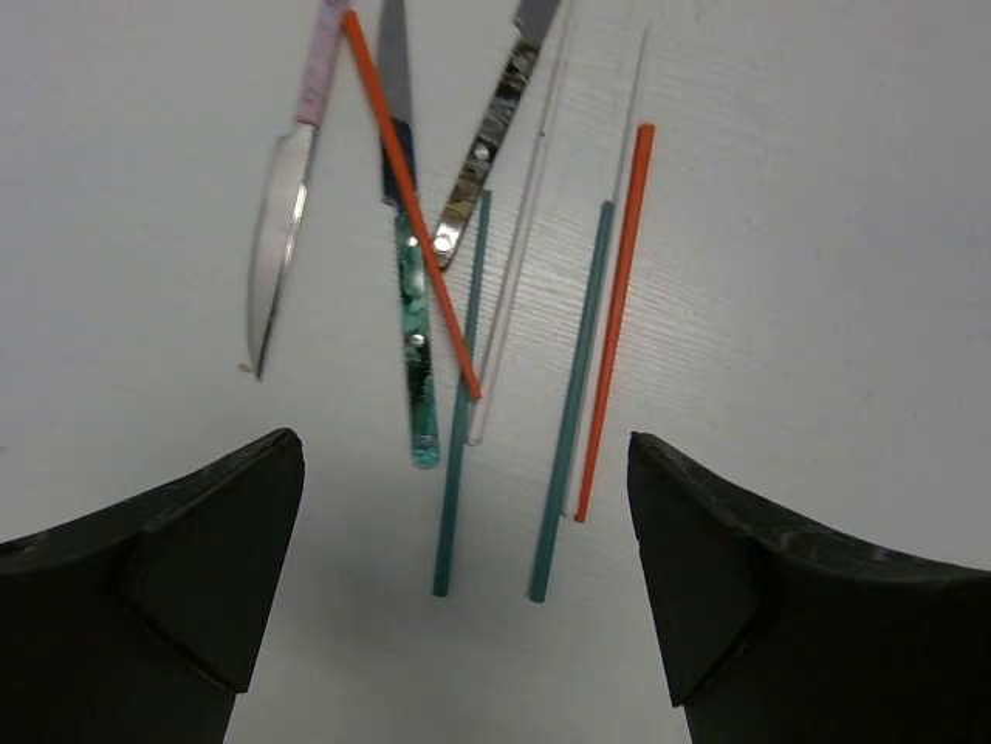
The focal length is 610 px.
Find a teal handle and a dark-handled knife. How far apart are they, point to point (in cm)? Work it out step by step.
Teal handle: at (425, 442), depth ~ 27.5 cm
Dark-handled knife: at (394, 55), depth ~ 28.4 cm
Difference across the image ~ 18.1 cm
Depth difference = 28.4 - 27.5 = 0.9 cm
Straight-line distance = sqrt(difference across the image**2 + depth difference**2) = sqrt(18.1**2 + 0.9**2) = 18.1 cm
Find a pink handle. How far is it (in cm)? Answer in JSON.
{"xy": [329, 34], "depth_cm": 28.2}
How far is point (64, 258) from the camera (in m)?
0.280
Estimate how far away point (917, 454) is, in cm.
28.5
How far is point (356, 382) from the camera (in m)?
0.281
